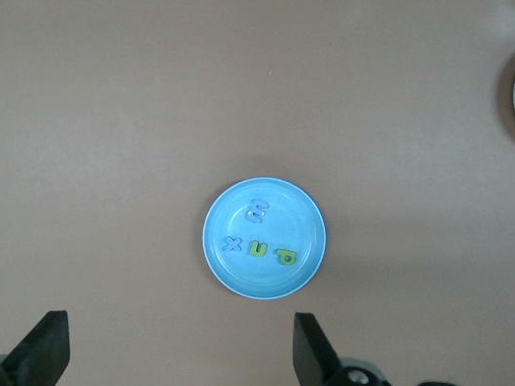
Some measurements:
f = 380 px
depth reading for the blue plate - 64 cm
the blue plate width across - 20 cm
